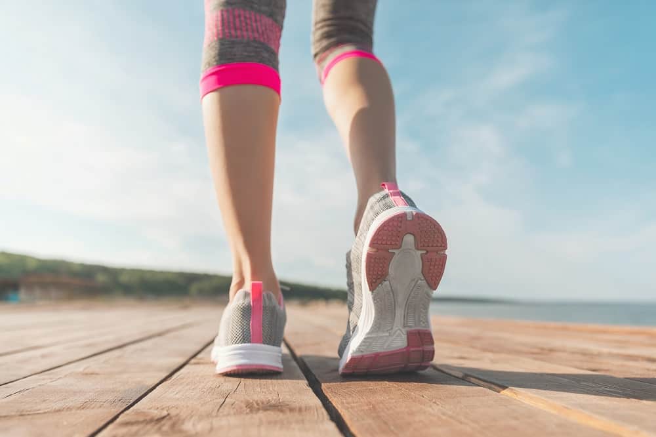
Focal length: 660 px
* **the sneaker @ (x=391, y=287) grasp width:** 93mm
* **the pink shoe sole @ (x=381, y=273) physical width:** 75mm
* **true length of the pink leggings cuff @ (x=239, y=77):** 93mm
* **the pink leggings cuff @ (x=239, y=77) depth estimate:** 788mm
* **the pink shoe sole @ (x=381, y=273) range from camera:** 710mm
